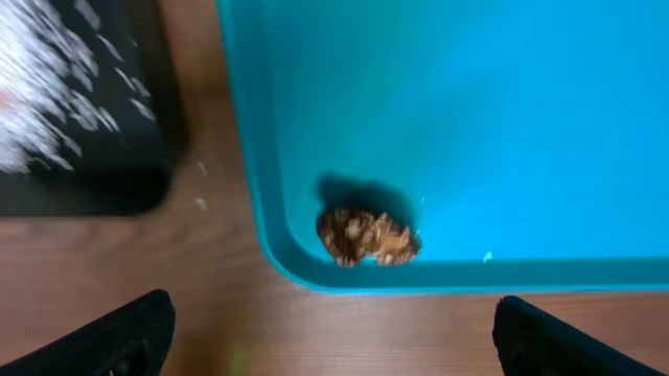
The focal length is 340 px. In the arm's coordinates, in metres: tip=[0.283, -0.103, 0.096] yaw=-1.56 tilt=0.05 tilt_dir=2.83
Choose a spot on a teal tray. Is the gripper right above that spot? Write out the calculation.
Teal tray: at (470, 111)
Where the gripper would land: (337, 158)
Offset right in the image ≈ 0.068 m
Offset up in the image ≈ 0.027 m
Image right, in the arm's axes = (cos(yaw), sin(yaw)) = (cos(-1.56), sin(-1.56)) = (0.011, -1.000)
Image up, in the arm's axes = (-sin(yaw), cos(yaw)) = (1.000, 0.011)
Move = offset right * image right + offset up * image up = 0.068 * (0.011, -1.000) + 0.027 * (1.000, 0.011) = (0.028, -0.068) m
Goal = tip + move = (0.283, -0.103) + (0.028, -0.068) = (0.311, -0.171) m
Distance to move = sqrt(0.028^2 + (-0.068)^2) = 0.074 m
Lined up (within 0.02 m)? 0.074 >= 0.02, so no
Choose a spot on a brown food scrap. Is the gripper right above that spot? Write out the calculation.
Brown food scrap: at (359, 234)
Where the gripper would land: (337, 158)
Offset right in the image ≈ 0.013 m
Offset up in the image ≈ -0.034 m
Image right, in the arm's axes = (cos(yaw), sin(yaw)) = (cos(-1.56), sin(-1.56)) = (0.011, -1.000)
Image up, in the arm's axes = (-sin(yaw), cos(yaw)) = (1.000, 0.011)
Move = offset right * image right + offset up * image up = 0.013 * (0.011, -1.000) + (-0.034) * (1.000, 0.011) = (-0.034, -0.013) m
Goal = tip + move = (0.283, -0.103) + (-0.034, -0.013) = (0.249, -0.116) m
Distance to move = sqrt((-0.034)^2 + (-0.013)^2) = 0.036 m
Lined up (within 0.02 m)? 0.036 >= 0.02, so no
